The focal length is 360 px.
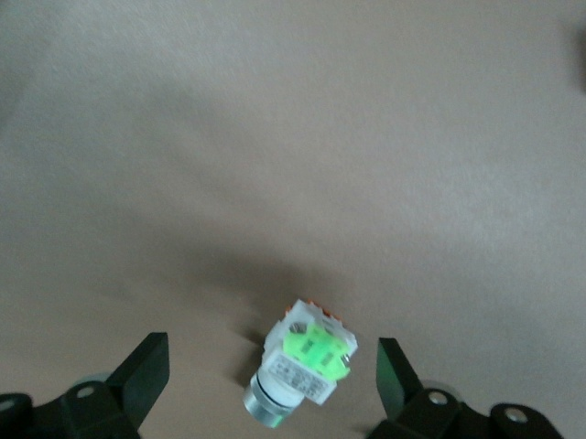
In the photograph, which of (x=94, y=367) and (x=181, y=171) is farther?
(x=94, y=367)

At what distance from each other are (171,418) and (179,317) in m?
0.065

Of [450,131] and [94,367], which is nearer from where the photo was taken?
[450,131]

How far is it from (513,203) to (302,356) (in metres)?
0.133

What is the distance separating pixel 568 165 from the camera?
18.0 centimetres

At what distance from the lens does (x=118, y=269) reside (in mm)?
192

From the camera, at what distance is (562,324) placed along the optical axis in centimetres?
19.6

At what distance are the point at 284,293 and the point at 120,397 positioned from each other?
3.84 inches

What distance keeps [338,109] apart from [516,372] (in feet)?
0.588

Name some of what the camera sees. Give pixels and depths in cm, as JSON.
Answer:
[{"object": "green cap", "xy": [302, 361], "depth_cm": 17.0}]

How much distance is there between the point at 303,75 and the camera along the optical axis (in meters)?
0.172

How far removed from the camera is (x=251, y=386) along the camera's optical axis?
186mm

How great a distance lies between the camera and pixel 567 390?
203 mm

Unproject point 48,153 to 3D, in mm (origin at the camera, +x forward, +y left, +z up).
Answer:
(180, 127, 36)

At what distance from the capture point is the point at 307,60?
17.1cm

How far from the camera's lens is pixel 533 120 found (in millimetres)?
175

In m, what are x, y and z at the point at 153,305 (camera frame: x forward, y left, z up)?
(0.196, 0.079, -0.046)
